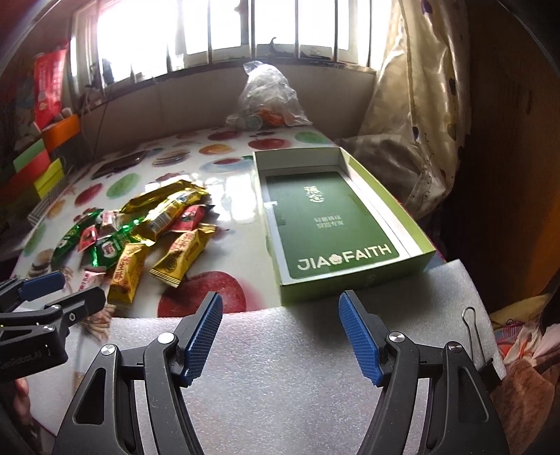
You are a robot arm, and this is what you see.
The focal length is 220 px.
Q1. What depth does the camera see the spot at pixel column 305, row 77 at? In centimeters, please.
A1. 57.0 cm

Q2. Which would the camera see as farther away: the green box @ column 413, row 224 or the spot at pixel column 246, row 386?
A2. the green box @ column 413, row 224

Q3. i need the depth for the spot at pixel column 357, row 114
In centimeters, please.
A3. 67.1 cm

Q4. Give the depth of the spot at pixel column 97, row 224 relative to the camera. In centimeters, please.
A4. 24.3 cm

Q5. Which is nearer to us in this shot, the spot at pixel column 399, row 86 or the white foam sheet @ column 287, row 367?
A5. the white foam sheet @ column 287, row 367

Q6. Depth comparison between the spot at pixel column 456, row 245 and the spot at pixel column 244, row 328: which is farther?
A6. the spot at pixel column 456, row 245

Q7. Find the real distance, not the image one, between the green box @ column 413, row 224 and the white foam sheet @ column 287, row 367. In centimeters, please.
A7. 17.8 cm

